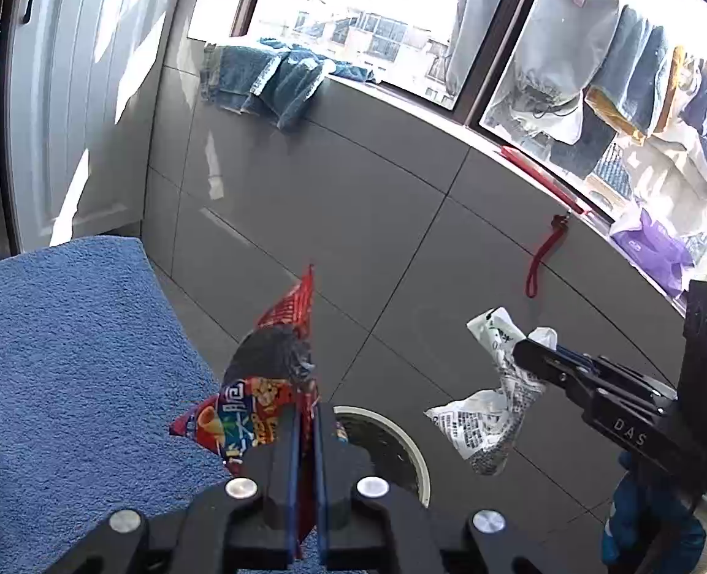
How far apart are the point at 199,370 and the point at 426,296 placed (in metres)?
0.41

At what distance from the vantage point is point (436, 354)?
2.127ft

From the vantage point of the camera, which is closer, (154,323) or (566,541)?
(154,323)

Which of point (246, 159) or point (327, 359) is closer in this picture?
point (246, 159)

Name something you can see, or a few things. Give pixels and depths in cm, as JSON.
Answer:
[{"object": "grey tiled floor", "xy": [198, 319], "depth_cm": 96.6}, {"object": "towel", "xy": [67, 332], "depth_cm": 27.6}, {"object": "round white-rimmed bin", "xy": [405, 454], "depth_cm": 59.1}]

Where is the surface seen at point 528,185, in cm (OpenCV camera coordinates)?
(24.5, -14.3, 47.2)

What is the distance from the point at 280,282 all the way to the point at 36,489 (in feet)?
2.13

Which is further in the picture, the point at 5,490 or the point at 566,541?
the point at 566,541

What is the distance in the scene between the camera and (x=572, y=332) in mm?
497

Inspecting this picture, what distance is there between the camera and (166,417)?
26.5cm

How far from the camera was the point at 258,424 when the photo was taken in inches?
5.06

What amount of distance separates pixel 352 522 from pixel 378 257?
1.925ft

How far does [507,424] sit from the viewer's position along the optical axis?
0.718 ft

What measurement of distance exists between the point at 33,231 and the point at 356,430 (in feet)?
2.96

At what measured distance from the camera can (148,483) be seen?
0.22 meters

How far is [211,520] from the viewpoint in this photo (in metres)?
0.06

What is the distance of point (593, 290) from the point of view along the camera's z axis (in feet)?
1.52

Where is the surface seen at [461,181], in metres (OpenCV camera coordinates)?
(0.160, -0.155, 0.522)
